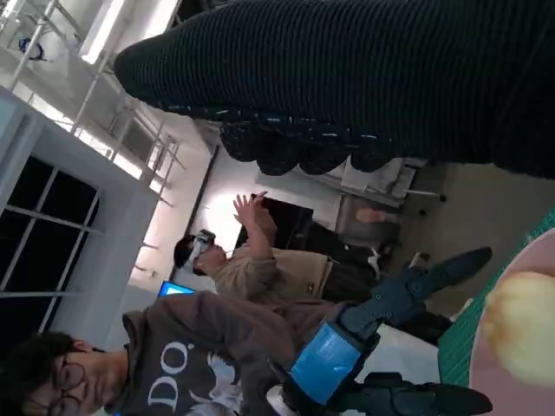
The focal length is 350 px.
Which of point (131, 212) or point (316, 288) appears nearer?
point (316, 288)

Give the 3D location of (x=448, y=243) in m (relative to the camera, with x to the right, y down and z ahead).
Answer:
(1.256, 0.272, 2.536)

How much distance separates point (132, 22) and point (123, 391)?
9.146 ft

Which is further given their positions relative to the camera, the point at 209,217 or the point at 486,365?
the point at 209,217

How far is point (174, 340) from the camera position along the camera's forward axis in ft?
2.38

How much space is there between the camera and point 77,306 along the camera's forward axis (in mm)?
3103

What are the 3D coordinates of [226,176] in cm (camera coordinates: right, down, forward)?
(-62.0, -37.8, 435.3)

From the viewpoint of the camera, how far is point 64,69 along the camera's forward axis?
102.09 inches

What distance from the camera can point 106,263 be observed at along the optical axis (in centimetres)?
317.6

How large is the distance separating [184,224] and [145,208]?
2.774 ft

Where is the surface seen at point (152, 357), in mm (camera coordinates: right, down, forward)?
(-256, 311, 716)

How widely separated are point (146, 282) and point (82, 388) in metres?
3.78

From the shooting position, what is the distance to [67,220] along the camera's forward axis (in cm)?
294.5

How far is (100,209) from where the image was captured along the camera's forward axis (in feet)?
10.92

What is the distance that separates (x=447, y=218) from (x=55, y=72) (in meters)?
3.15

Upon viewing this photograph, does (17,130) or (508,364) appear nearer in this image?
(508,364)

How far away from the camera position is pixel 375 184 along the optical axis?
3432 millimetres

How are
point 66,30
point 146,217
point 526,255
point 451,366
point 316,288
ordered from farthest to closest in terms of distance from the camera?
point 146,217 > point 66,30 > point 316,288 > point 451,366 > point 526,255

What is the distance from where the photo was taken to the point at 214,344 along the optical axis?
0.72m

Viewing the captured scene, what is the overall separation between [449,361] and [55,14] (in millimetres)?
3066

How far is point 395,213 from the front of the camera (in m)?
4.12

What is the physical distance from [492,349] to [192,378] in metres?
0.59

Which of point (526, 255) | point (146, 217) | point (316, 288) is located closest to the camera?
point (526, 255)
